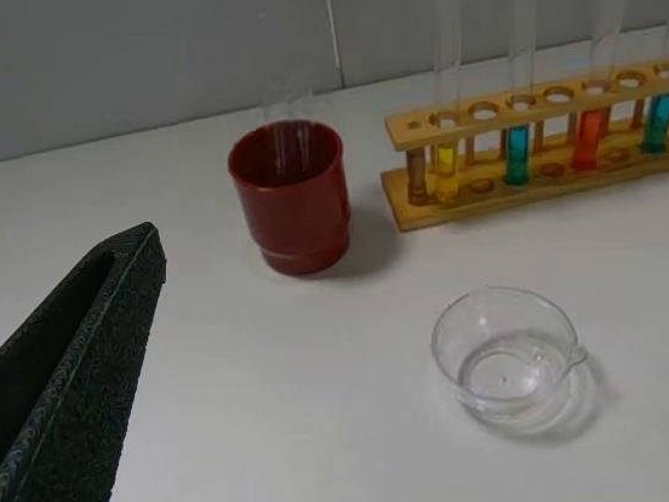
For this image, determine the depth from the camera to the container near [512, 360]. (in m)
roughly 0.509 m
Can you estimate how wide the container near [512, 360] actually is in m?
roughly 0.089 m
